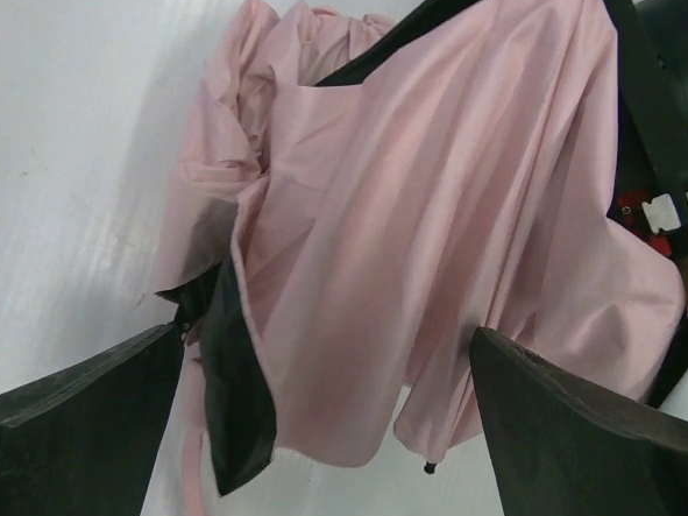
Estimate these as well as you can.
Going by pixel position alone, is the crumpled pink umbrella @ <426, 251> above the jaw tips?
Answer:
yes
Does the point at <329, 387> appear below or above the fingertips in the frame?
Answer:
below
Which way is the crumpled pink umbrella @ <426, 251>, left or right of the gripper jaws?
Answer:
right
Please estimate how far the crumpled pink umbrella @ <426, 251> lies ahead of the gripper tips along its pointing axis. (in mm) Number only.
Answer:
6
